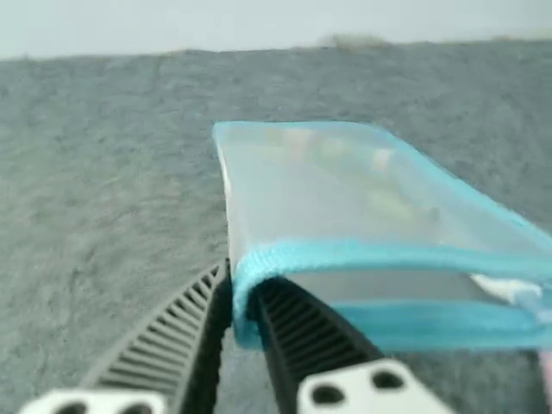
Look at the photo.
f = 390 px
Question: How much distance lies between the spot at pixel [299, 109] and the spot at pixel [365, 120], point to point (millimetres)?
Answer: 51 millimetres.

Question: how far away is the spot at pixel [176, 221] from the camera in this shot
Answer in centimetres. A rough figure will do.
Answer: 24 centimetres.

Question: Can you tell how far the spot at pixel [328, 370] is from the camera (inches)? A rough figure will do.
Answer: 3 inches.

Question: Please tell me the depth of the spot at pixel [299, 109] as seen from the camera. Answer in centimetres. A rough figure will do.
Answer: 30 centimetres.

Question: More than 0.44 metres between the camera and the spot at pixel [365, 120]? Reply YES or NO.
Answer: NO.

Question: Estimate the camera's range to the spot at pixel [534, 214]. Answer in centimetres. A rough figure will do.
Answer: 24 centimetres.

